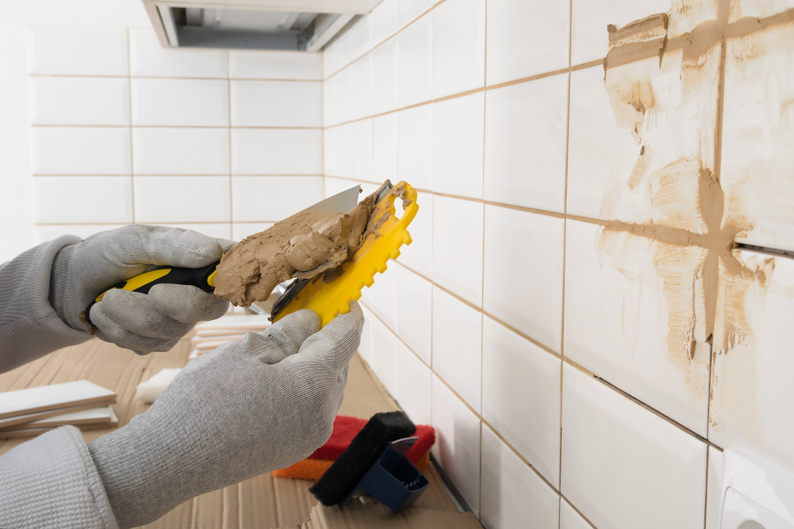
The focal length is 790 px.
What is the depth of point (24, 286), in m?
0.75
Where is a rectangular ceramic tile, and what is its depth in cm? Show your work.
Location: (630, 324)
Edge pixels: (568, 219), (699, 434)
Apparent span = √((699 - 568)² + (434 - 219)²) = 252 px
Real span ≈ 17.1 cm
Depth = focal length · real span / apparent span = 790 · 17.1 / 252 = 53.6 cm
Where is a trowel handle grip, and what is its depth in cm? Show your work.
Location: (163, 278)
Edge pixels: (88, 304), (216, 265)
Apparent span = √((216 - 88)² + (304 - 265)²) = 134 px
Real span ≈ 12.4 cm
Depth = focal length · real span / apparent span = 790 · 12.4 / 134 = 73.1 cm
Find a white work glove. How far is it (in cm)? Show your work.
Location: (134, 307)
Edge pixels: (50, 288), (226, 302)
Apparent span = √((226 - 50)² + (302 - 288)²) = 177 px
Real span ≈ 16.8 cm
Depth = focal length · real span / apparent span = 790 · 16.8 / 177 = 75.0 cm
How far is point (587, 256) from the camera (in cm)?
57.3
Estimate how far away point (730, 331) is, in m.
0.46
